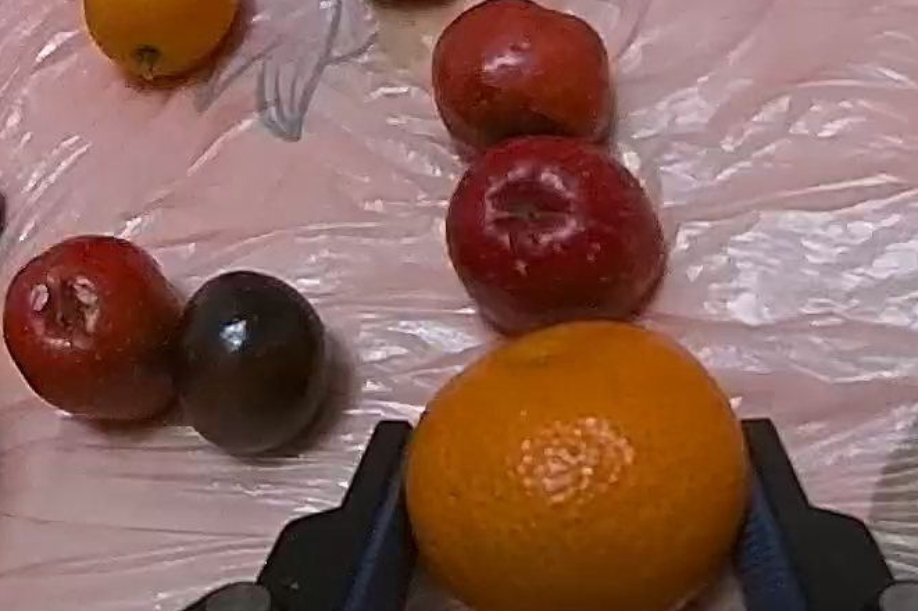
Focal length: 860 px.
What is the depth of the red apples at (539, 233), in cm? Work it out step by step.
True size: about 3.2 cm
Edge pixels: (446, 244), (659, 219)
Size in pixels = sqrt((659 - 446)^2 + (244 - 219)^2) = 214 px
Distance from the camera = focal length * true size / size in pixels = 860 * 3.2 / 214 = 12.9 cm
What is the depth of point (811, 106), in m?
0.154
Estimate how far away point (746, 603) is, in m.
0.097
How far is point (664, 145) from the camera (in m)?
0.151
